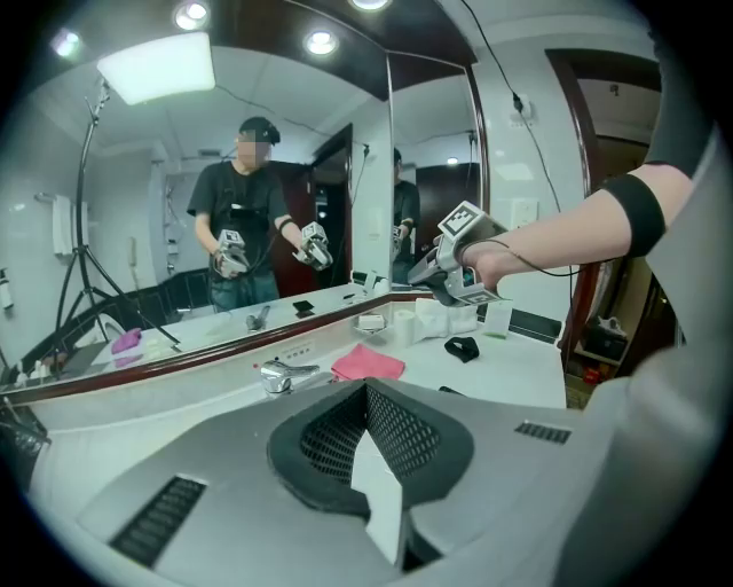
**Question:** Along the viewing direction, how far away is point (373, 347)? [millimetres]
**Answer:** 526 mm

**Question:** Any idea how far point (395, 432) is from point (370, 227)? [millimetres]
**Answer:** 1062 mm

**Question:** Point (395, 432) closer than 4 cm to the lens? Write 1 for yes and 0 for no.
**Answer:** 0

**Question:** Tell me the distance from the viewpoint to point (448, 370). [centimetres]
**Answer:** 40.9 cm

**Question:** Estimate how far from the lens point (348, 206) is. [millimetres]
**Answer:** 1135 mm

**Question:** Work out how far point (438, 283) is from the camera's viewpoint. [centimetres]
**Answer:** 29.7 cm

